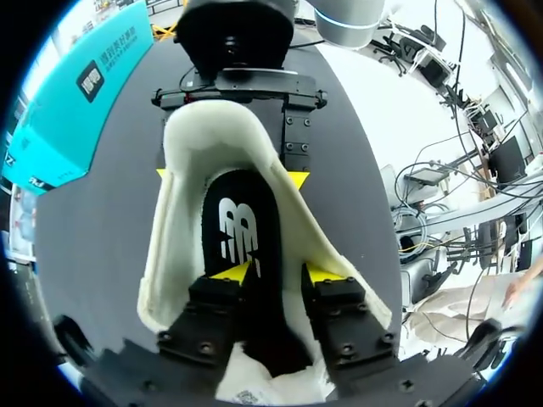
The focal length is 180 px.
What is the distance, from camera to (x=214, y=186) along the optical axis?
12.6 centimetres

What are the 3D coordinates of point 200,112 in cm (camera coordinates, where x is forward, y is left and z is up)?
(6.4, 3.1, 3.7)

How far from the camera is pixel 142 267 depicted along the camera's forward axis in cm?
13.6

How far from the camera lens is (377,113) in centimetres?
138.0

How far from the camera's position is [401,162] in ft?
4.11

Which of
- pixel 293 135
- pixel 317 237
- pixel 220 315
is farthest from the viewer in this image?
pixel 293 135

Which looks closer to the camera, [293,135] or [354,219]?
[293,135]

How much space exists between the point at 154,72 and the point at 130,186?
232 mm

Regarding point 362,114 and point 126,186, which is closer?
point 126,186

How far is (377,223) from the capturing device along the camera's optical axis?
187 millimetres

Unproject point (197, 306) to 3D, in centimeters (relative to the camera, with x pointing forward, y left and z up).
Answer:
(6.5, 3.5, -4.8)

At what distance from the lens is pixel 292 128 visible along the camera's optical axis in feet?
0.42

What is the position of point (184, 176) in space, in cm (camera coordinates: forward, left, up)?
(8.3, 4.7, 1.2)

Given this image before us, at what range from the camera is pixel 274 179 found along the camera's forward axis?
0.09 m

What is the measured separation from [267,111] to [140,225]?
199 mm

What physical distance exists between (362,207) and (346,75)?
78.39 inches

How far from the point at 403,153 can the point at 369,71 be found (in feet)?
4.12

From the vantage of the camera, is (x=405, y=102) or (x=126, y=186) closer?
(x=126, y=186)

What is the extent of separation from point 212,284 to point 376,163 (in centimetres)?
23.4

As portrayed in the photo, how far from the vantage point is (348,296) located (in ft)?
0.22

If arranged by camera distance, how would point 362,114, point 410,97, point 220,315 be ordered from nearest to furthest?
point 220,315 → point 362,114 → point 410,97

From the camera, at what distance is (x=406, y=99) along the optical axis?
1619 millimetres

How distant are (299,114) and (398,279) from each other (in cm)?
22.3
